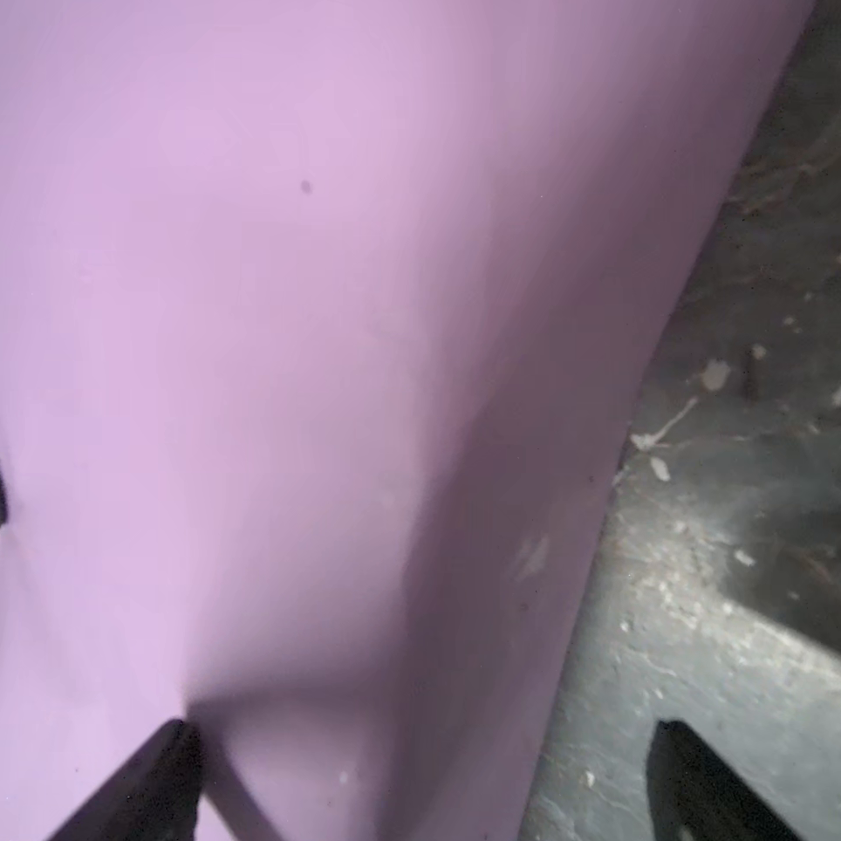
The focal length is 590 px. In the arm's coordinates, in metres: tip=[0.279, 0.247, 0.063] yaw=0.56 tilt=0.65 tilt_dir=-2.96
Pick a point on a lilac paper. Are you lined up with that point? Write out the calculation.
Lilac paper: at (317, 153)
Going straight down, the gripper lands at: (556, 593)
Gap right in the image: about 0.002 m
Gap up in the image: about 0.081 m
Image right, in the arm's axes = (cos(yaw), sin(yaw)) = (cos(0.56), sin(0.56)) = (0.847, 0.531)
Image up, in the arm's axes = (-sin(yaw), cos(yaw)) = (-0.531, 0.847)
Move = gap right * image right + gap up * image up = 0.002 * (0.847, 0.531) + 0.081 * (-0.531, 0.847) = (-0.041, 0.070) m
New position = tip + move = (0.279, 0.247) + (-0.041, 0.070) = (0.238, 0.317) m
Length of the move = sqrt((-0.041)^2 + 0.070^2) = 0.081 m
Lined up (within 0.02 m)? 0.081 >= 0.02, so no
